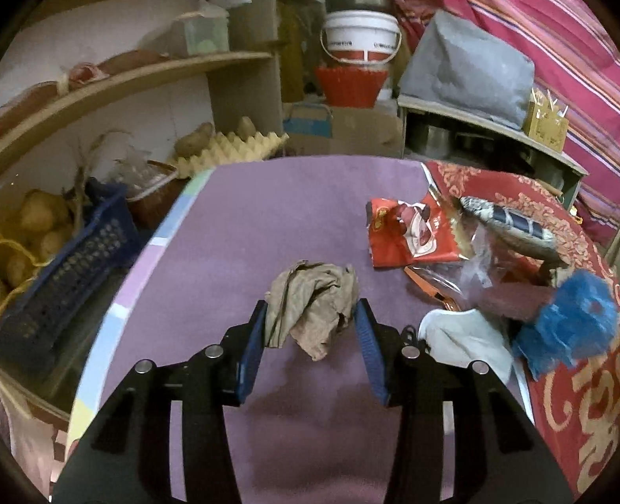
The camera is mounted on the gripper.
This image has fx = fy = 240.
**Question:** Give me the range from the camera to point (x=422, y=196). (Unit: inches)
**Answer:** 11.5 inches.

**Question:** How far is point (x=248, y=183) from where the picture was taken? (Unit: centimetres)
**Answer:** Estimated at 32.7 centimetres.

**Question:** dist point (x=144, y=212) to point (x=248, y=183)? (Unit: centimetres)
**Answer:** ~22.2 centimetres

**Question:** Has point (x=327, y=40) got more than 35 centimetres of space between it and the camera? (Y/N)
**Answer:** Y.

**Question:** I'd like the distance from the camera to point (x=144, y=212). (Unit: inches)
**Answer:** The depth is 14.4 inches.

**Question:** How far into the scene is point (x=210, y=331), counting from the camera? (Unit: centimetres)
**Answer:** 16.9 centimetres from the camera.

